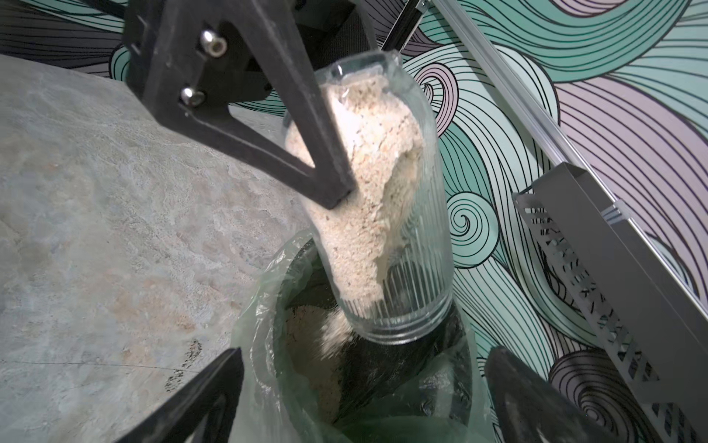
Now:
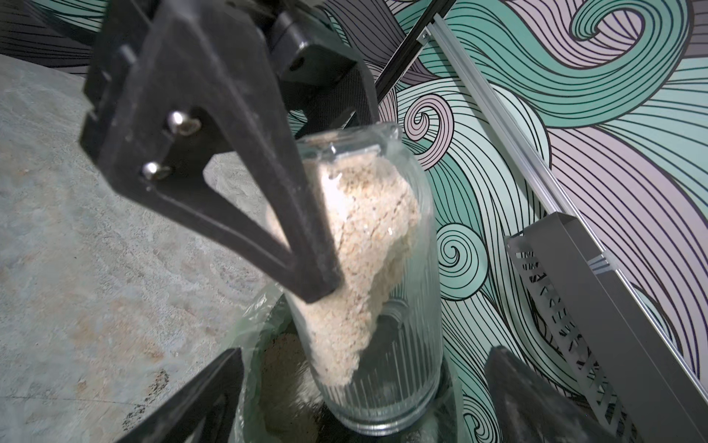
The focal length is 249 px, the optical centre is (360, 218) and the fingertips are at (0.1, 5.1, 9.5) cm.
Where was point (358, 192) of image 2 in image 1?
[365, 111]
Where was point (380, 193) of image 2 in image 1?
[385, 112]
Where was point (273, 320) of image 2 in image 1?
[293, 272]
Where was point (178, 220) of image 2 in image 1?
[213, 145]
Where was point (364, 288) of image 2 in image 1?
[377, 196]
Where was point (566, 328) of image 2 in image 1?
[578, 276]
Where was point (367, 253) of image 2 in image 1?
[377, 163]
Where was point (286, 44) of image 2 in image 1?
out of view
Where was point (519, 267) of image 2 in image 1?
[528, 221]
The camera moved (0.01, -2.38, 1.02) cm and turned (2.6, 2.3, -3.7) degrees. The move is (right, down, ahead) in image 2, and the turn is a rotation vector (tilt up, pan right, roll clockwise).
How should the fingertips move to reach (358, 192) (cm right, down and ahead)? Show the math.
Match in image 1: (365, 111)
Lens distortion: small, but non-square pixels can throw off triangulation
Depth ≈ 8.1 cm
Right of the camera = (x - centre x) * depth / focal length = (358 - 360) * 8.1 / 249 = -0.1 cm
Down from the camera = (y - centre y) * depth / focal length = (192 - 218) * 8.1 / 249 = -0.8 cm
From the fingertips = (right, down, depth) - fingertips = (-0.1, -0.8, 8.1) - (0.1, 5.1, 9.5) = (-0.2, -5.9, -1.4) cm
Between the fingers? no
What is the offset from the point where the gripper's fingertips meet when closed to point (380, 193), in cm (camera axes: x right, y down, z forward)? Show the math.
Match in image 1: (385, 112)
Lens distortion: small
Without the rotation = (385, 112) rotated by (-2.6, -2.3, 3.7) degrees = (381, 127)
Disparity in y = 127 - 193 = -66 px
Pixels from centre = 127 - 218 = -91 px
Depth = (focal length * move down - pixels from centre * move ahead) / disparity = (249 * (-2.38) - (-91) * 1.02) / (-66) = (-592.62 - (-92.82)) / (-66) = -499.8 / (-66) = 7.6 cm
Right of the camera = (x - centre x) * depth / focal length = (380 - 360) * 7.6 / 249 = 0.6 cm
Down from the camera = (y - centre y) * depth / focal length = (193 - 218) * 7.6 / 249 = -0.8 cm
From the fingertips = (right, down, depth) - fingertips = (0.6, -0.8, 7.6) - (0.1, 5.1, 9.5) = (0.5, -5.9, -1.9) cm
Between the fingers? no
